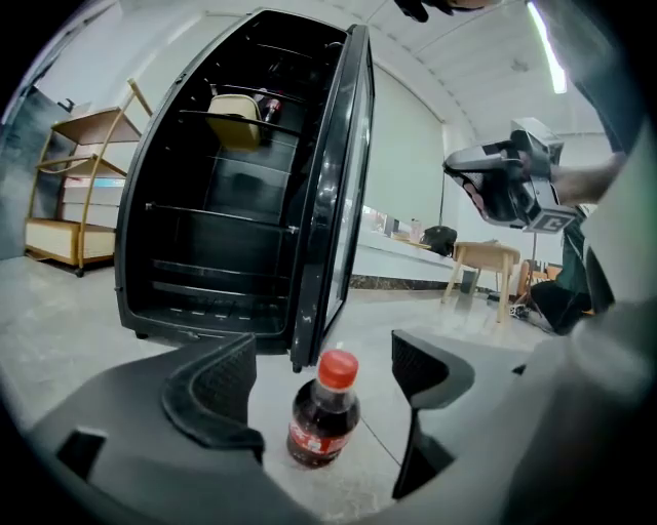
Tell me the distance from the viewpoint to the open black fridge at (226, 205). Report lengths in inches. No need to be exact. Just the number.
19

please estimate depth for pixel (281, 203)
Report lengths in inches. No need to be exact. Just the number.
21

